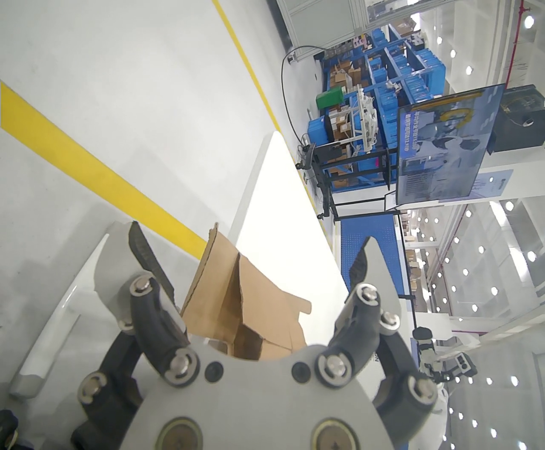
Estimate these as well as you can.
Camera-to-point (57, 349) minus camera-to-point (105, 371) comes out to forty-one centimetres.
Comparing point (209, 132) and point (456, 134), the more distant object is point (456, 134).
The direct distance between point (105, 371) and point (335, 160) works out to three hundred two centimetres.
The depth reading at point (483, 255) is four hundred centimetres.
